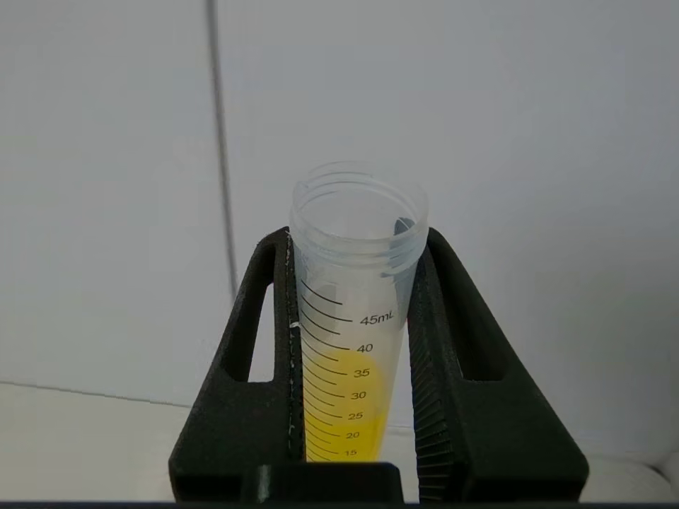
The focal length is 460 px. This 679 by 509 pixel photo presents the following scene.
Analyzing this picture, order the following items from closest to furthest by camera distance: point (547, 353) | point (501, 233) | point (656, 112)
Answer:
point (656, 112), point (501, 233), point (547, 353)

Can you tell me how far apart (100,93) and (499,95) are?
0.234 m

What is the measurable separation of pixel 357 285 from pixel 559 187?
226 mm

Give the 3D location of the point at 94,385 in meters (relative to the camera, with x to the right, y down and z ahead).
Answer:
(-0.250, 0.134, 0.452)

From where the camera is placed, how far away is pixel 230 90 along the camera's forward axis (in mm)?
267

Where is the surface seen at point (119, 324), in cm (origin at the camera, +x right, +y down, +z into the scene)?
(-19.4, 6.1, 39.2)

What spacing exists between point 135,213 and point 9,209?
3.97 inches

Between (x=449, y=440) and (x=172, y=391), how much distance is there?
1.397ft

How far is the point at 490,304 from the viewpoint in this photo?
1.129 feet

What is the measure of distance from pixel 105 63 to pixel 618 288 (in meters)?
0.362

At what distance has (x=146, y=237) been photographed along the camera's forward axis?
333 mm

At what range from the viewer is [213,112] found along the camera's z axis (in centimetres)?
27.5

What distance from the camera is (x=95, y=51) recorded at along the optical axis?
0.845 feet

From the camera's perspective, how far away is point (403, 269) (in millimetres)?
111

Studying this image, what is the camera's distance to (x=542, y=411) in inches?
3.08

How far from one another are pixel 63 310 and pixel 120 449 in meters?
0.142

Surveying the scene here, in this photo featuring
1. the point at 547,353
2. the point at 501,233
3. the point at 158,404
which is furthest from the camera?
the point at 158,404

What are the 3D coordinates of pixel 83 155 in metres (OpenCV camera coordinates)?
(-0.172, -0.066, 0.298)

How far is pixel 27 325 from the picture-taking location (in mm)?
404

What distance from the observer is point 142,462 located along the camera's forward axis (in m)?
0.408

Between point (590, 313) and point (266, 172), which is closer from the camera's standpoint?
point (266, 172)

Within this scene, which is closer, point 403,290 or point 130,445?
point 403,290

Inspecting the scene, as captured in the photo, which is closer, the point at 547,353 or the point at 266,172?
the point at 266,172
